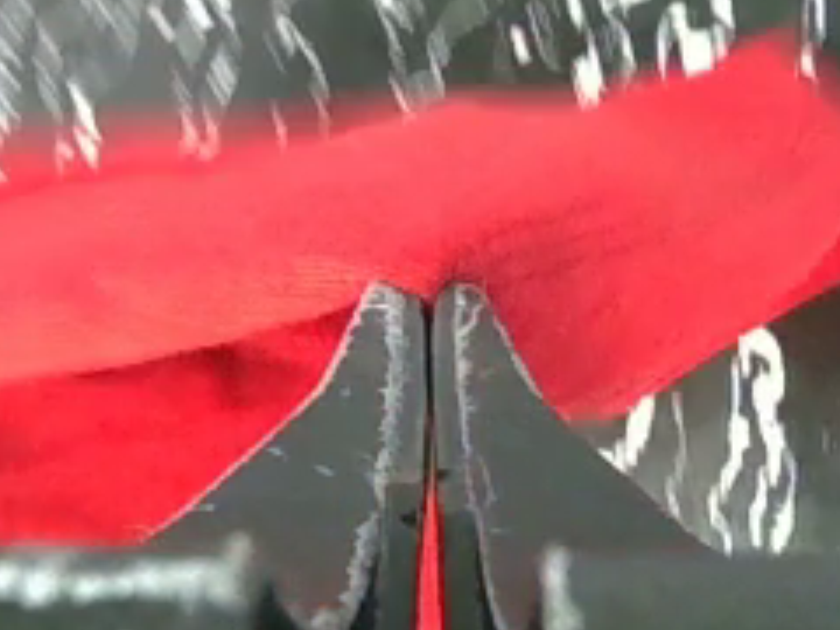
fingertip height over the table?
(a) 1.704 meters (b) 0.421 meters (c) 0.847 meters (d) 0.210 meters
(b)
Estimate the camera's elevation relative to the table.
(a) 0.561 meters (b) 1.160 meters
(a)
